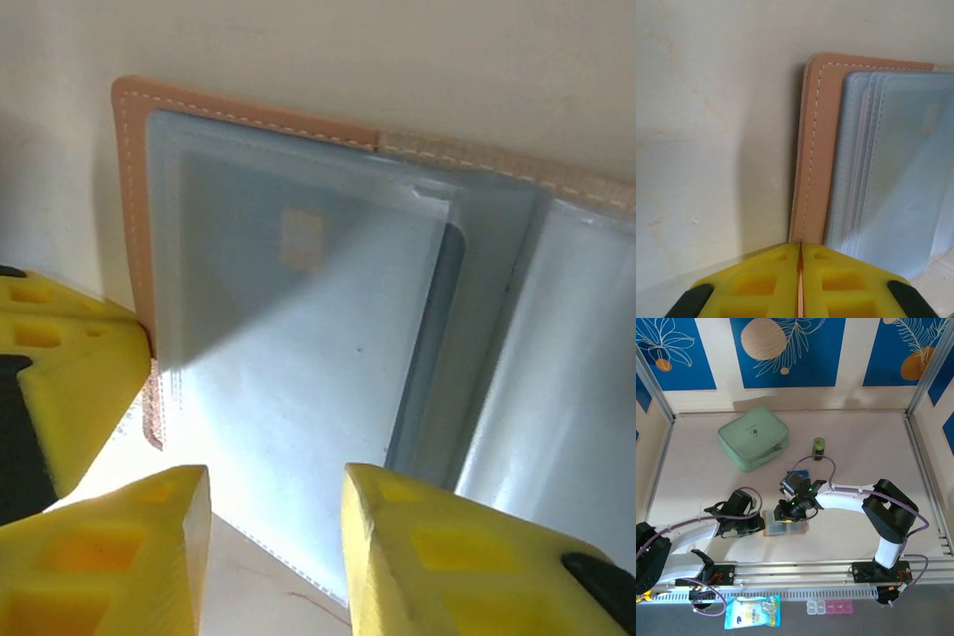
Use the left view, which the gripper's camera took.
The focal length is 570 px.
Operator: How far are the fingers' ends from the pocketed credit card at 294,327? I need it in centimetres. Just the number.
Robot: 3.0
